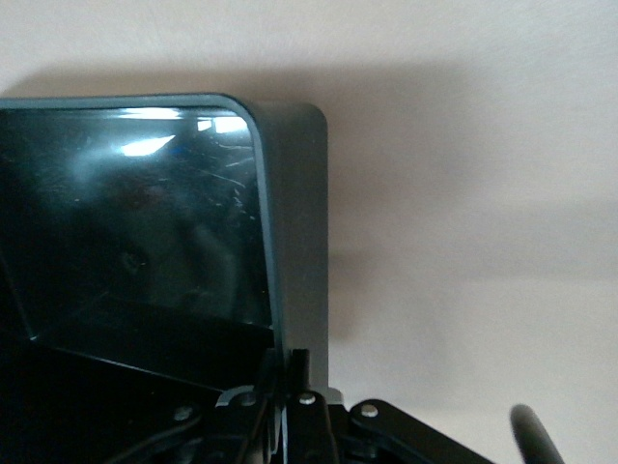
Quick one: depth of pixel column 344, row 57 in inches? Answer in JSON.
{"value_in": 7.8}

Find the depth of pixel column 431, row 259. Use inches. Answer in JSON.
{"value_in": 9.1}

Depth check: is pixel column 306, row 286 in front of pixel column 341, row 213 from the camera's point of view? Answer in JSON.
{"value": true}

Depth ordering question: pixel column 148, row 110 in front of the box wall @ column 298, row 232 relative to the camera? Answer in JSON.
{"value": false}

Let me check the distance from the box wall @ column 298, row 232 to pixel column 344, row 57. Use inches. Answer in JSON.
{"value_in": 4.3}

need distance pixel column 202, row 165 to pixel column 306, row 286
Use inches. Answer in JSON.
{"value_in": 4.2}

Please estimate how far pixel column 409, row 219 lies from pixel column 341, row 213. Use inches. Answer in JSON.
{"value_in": 1.7}

